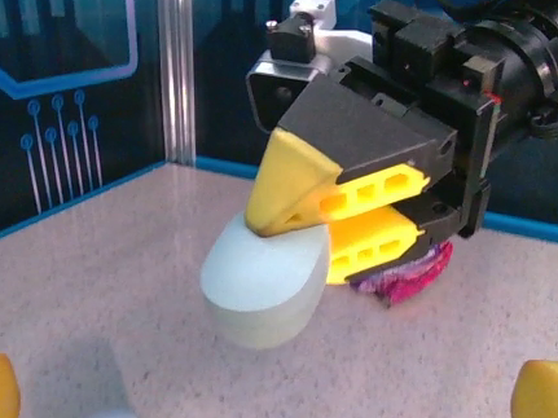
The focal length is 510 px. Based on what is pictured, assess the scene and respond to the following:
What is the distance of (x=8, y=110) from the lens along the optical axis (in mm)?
574

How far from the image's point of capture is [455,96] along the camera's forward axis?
17.9cm

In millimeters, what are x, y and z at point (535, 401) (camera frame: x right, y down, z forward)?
(45, 34, 91)

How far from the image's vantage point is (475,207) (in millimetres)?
228

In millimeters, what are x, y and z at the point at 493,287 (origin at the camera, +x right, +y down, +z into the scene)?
(207, 76, 494)

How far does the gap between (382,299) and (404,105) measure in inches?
11.99

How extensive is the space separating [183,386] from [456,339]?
223 millimetres

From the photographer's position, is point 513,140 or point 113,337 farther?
point 113,337

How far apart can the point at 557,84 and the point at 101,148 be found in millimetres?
627

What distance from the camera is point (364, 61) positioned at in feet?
0.702

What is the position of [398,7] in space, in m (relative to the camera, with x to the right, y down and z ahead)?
(0.047, -0.080, 0.201)

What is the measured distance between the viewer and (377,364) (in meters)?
0.389

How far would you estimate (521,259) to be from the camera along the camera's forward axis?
21.58 inches

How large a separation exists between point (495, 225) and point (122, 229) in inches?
18.39

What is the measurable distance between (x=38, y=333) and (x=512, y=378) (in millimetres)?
371

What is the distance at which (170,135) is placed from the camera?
0.839m

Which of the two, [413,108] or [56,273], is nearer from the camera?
[413,108]

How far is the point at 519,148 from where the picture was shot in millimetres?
638

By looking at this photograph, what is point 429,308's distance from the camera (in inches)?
18.03

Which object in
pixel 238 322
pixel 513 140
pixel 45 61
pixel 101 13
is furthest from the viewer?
pixel 101 13

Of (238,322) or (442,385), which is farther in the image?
(442,385)

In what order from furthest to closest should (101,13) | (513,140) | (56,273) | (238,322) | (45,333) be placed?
1. (101,13)
2. (56,273)
3. (45,333)
4. (513,140)
5. (238,322)

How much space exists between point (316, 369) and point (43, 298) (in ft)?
0.839
